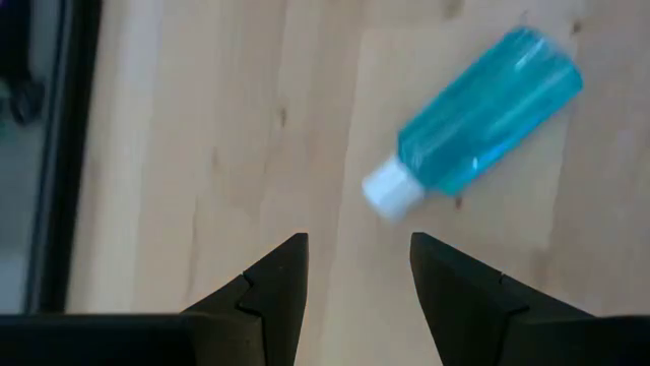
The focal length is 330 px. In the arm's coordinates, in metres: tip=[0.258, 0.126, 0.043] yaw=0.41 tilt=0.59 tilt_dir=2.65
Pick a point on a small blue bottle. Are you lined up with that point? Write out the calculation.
Small blue bottle: at (522, 80)
Going straight down, the gripper lands at: (391, 236)
Offset right in the picture ≈ 0.055 m
Offset up in the picture ≈ 0.060 m
Picture right, in the arm's axes = (cos(yaw), sin(yaw)) = (cos(0.41), sin(0.41)) = (0.917, 0.399)
Picture up, in the arm's axes = (-sin(yaw), cos(yaw)) = (-0.399, 0.917)
Move = offset right × picture right + offset up × picture up = 0.055 × (0.917, 0.399) + 0.060 × (-0.399, 0.917) = (0.026, 0.077) m
New position = tip + move = (0.258, 0.126) + (0.026, 0.077) = (0.284, 0.203) m
Distance to move = √(0.026² + 0.077²) = 0.081 m
Lined up (within 0.02 m)? 0.081 ≥ 0.02, so no
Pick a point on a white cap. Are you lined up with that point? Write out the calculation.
White cap: at (393, 191)
Going straight down, the gripper lands at: (391, 236)
Offset right in the picture ≈ 0.005 m
Offset up in the picture ≈ 0.020 m
Picture right, in the arm's axes = (cos(yaw), sin(yaw)) = (cos(0.41), sin(0.41)) = (0.917, 0.399)
Picture up, in the arm's axes = (-sin(yaw), cos(yaw)) = (-0.399, 0.917)
Move = offset right × picture right + offset up × picture up = 0.005 × (0.917, 0.399) + 0.020 × (-0.399, 0.917) = (-0.003, 0.020) m
New position = tip + move = (0.258, 0.126) + (-0.003, 0.020) = (0.255, 0.146) m
Distance to move = √((-0.003)² + 0.020²) = 0.02022 m
Lined up (within 0.02 m)? 0.02022 ≥ 0.02, so no
